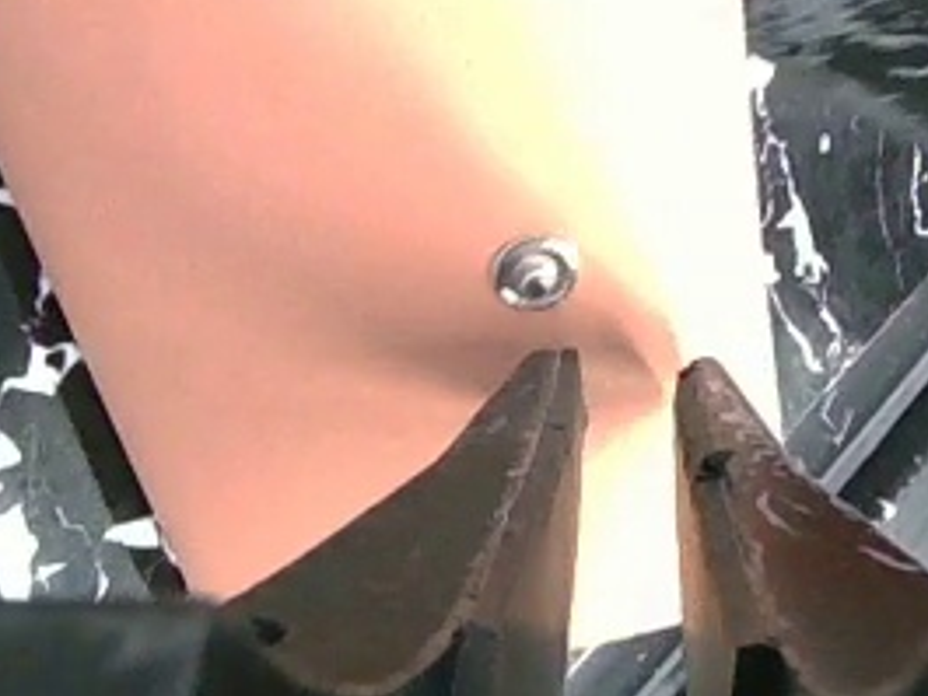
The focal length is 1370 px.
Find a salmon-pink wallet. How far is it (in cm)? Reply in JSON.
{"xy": [302, 50], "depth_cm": 13.4}
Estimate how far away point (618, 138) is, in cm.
14.1
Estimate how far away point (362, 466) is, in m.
0.160
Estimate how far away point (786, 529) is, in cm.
9.4
